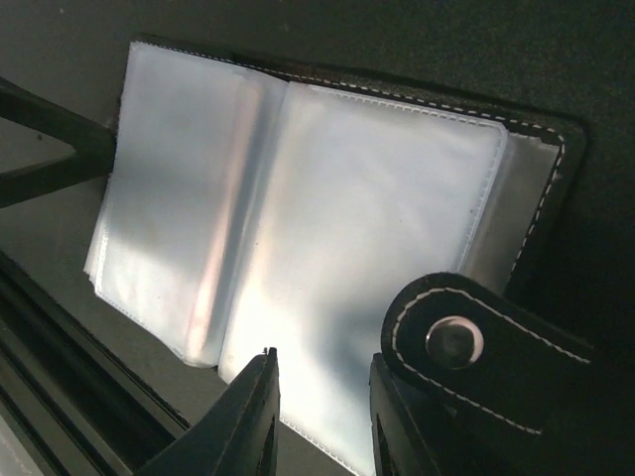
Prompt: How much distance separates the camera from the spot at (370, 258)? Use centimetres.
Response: 9.3 cm.

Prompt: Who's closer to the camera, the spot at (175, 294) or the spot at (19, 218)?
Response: The spot at (175, 294).

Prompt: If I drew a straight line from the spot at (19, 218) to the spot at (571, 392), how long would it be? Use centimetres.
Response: 25.9 cm.

